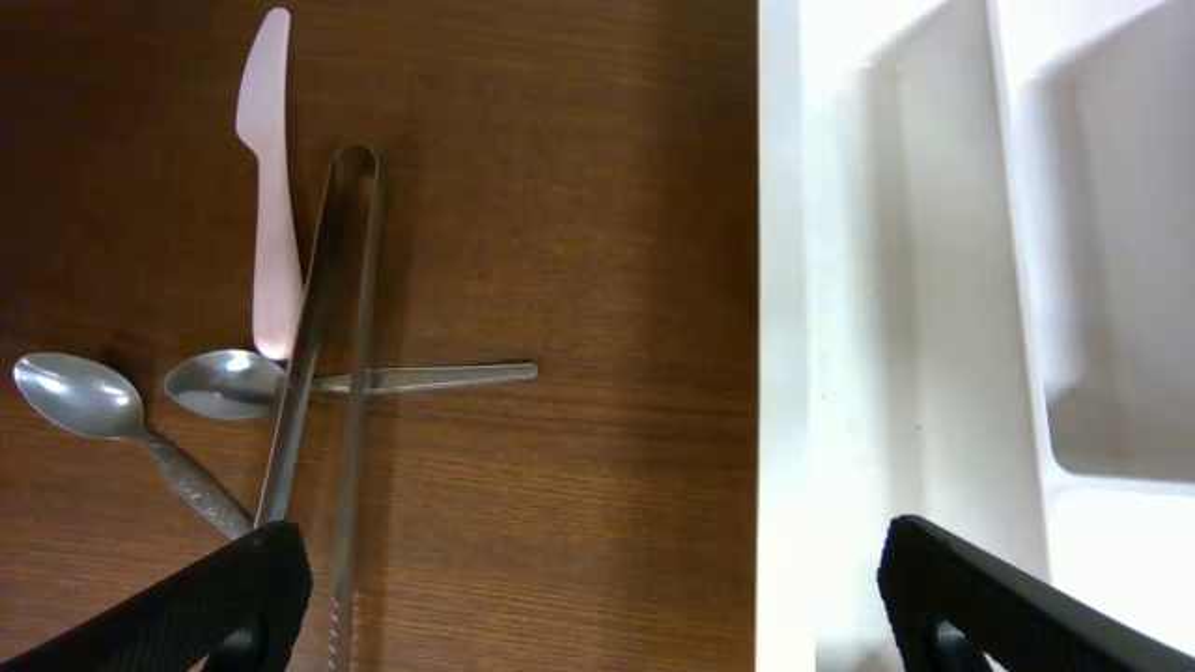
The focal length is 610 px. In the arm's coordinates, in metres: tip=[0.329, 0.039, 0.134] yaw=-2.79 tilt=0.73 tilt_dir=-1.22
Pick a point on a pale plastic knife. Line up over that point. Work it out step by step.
Pale plastic knife: pixel (264, 81)
Spot straight below the gripper: (598, 526)
Gap right in the picture: about -0.157 m
Gap up in the picture: about 0.197 m
Picture right, in the arm's axes = (cos(yaw), sin(yaw)) = (cos(-2.79), sin(-2.79)) = (-0.939, -0.344)
Picture up, in the arm's axes = (-sin(yaw), cos(yaw)) = (0.344, -0.939)
Move = gap right * picture right + gap up * picture up = -0.157 * (-0.939, -0.344) + 0.197 * (0.344, -0.939) = (0.215, -0.131) m
Target = tip + move = (0.329, 0.039) + (0.215, -0.131) = (0.544, -0.092) m
Length of the move = sqrt(0.215^2 + (-0.131)^2) = 0.252 m
Already lined up (within 0.02 m)? 0.252 >= 0.02, so no
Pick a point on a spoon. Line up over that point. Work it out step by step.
Spoon: pixel (81, 394)
Spot straight below the gripper: (598, 526)
Gap right in the picture: about -0.194 m
Gap up in the picture: about 0.046 m
Picture right, in the arm's axes = (cos(yaw), sin(yaw)) = (cos(-2.79), sin(-2.79)) = (-0.939, -0.344)
Picture up, in the arm's axes = (-sin(yaw), cos(yaw)) = (0.344, -0.939)
Move = gap right * picture right + gap up * picture up = -0.194 * (-0.939, -0.344) + 0.046 * (0.344, -0.939) = (0.198, 0.024) m
Target = tip + move = (0.329, 0.039) + (0.198, 0.024) = (0.527, 0.063) m
Length of the move = sqrt(0.198^2 + 0.024^2) = 0.199 m
Already lined up (within 0.02 m)? 0.199 >= 0.02, so no
